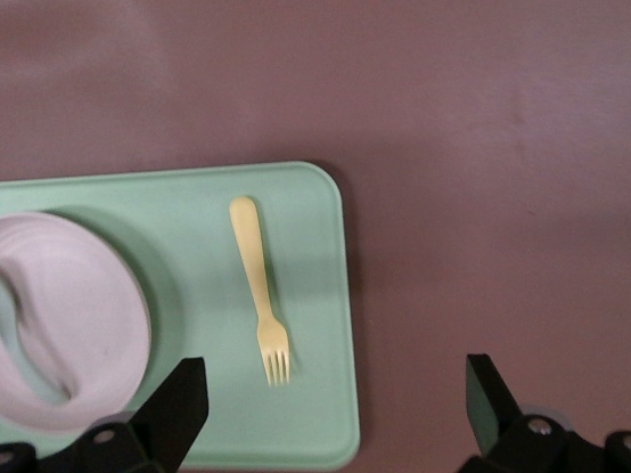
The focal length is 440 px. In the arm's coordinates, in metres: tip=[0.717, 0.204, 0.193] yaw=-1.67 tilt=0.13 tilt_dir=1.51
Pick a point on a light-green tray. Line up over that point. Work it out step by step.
Light-green tray: at (164, 219)
Spot straight below the gripper: (382, 246)
Gap right in the picture ≈ -0.183 m
Gap up in the picture ≈ 0.021 m
Picture right, in the arm's axes = (cos(yaw), sin(yaw)) = (cos(-1.67), sin(-1.67)) = (-0.099, -0.995)
Picture up, in the arm's axes = (-sin(yaw), cos(yaw)) = (0.995, -0.099)
Move = gap right · picture right + gap up · picture up = -0.183 · (-0.099, -0.995) + 0.021 · (0.995, -0.099) = (0.039, 0.180) m
New position = tip + move = (0.717, 0.204) + (0.039, 0.180) = (0.756, 0.384) m
Length of the move = √(0.039² + 0.180²) = 0.184 m
Already lined up (within 0.02 m)? 0.184 ≥ 0.02, so no
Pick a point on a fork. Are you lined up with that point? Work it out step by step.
Fork: at (243, 210)
Spot straight below the gripper: (382, 246)
Gap right in the picture ≈ -0.112 m
Gap up in the picture ≈ 0.029 m
Picture right, in the arm's axes = (cos(yaw), sin(yaw)) = (cos(-1.67), sin(-1.67)) = (-0.099, -0.995)
Picture up, in the arm's axes = (-sin(yaw), cos(yaw)) = (0.995, -0.099)
Move = gap right · picture right + gap up · picture up = -0.112 · (-0.099, -0.995) + 0.029 · (0.995, -0.099) = (0.040, 0.109) m
New position = tip + move = (0.717, 0.204) + (0.040, 0.109) = (0.757, 0.313) m
Length of the move = √(0.040² + 0.109²) = 0.116 m
Lined up (within 0.02 m)? 0.116 ≥ 0.02, so no
